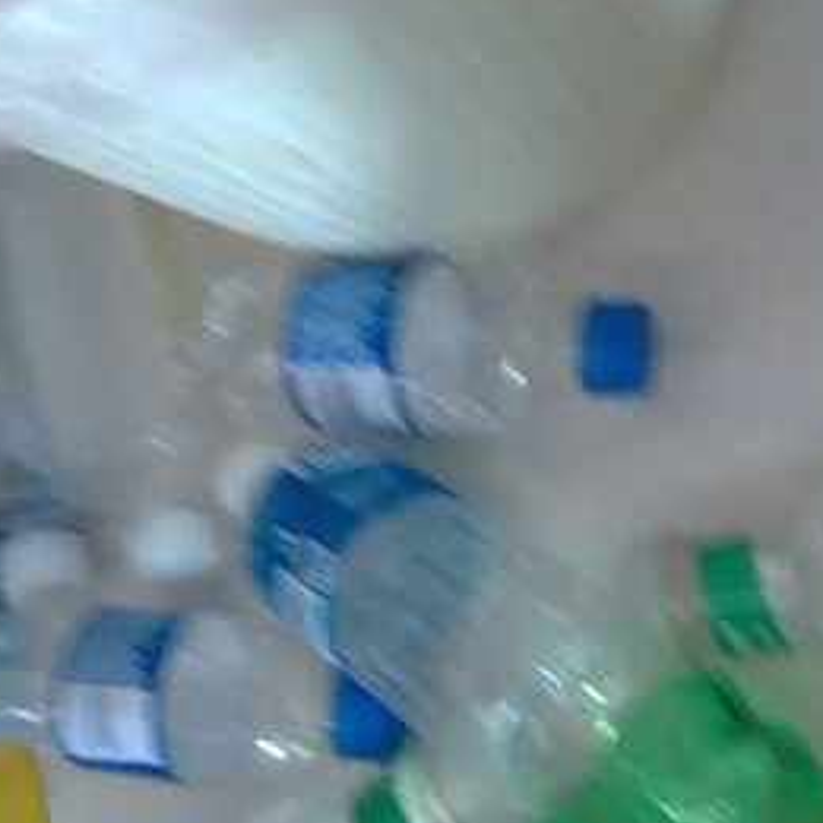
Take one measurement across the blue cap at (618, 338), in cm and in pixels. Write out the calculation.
Real size ~ 3.0 cm
Edge pixels: (618, 299), (618, 397)
Size in the image = 397 - 299 = 98 px
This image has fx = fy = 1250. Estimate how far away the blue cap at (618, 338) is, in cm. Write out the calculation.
Depth = focal length * real size / size in the image = 1250 * 3.0 / 98 = 38.3 cm
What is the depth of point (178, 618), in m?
0.415
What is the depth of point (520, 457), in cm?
41.8
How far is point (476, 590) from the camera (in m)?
0.361
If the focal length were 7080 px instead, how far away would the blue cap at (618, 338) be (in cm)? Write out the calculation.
Depth = focal length * real size / size in the image = 7080 * 3.0 / 98 = 216.7 cm
